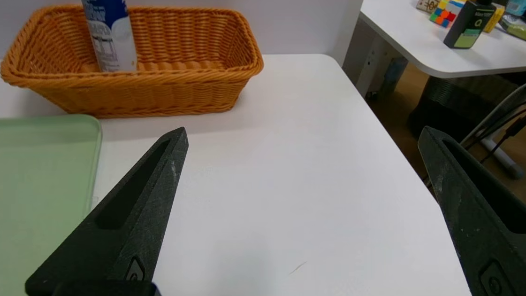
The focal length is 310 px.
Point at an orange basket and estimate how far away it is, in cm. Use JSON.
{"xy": [197, 50], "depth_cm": 50.8}
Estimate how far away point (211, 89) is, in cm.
39.4
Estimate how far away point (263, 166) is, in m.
0.39
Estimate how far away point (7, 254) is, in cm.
27.5
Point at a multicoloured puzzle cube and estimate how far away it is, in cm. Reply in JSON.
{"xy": [443, 15], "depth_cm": 79.6}
